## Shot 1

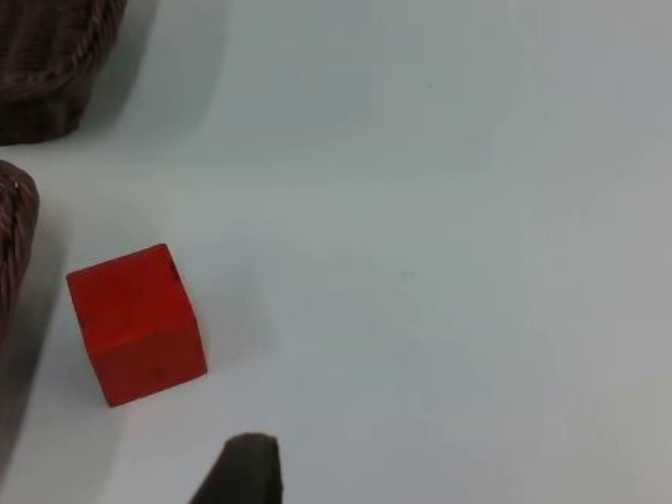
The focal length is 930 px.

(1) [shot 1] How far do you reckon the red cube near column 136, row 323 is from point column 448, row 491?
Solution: approx. 0.155m
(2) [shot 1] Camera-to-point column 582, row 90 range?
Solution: approx. 0.572m
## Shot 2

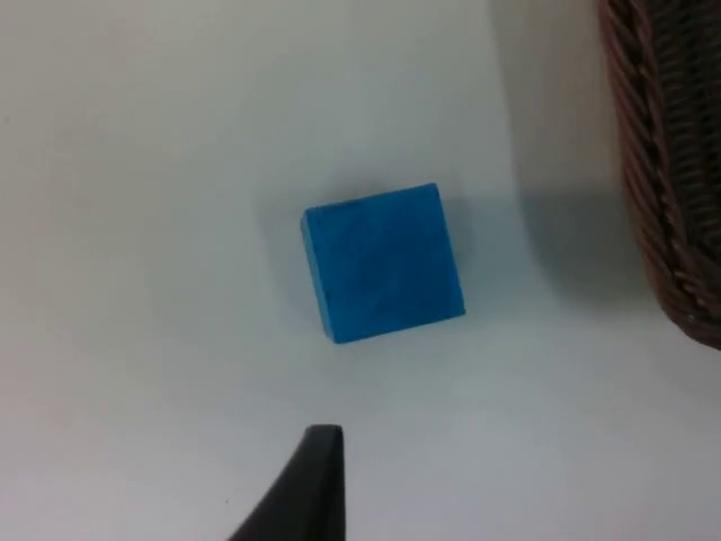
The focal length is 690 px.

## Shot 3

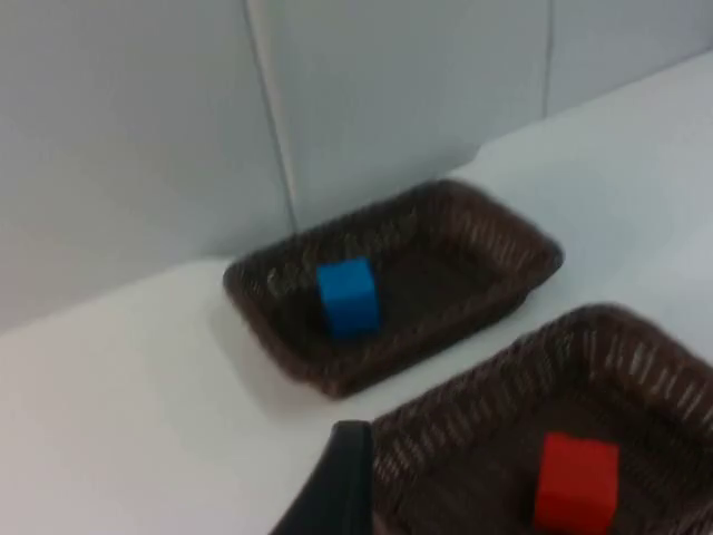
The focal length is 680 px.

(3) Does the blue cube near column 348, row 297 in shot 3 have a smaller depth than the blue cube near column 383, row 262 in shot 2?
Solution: no
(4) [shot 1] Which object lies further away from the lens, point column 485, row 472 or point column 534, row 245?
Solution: point column 534, row 245
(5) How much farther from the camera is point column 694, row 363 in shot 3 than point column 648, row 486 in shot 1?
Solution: 0.127m
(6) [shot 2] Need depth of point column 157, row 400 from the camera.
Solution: approx. 0.276m
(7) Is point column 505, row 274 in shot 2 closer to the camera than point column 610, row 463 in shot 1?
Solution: yes
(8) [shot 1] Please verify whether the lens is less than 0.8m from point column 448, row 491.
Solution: yes
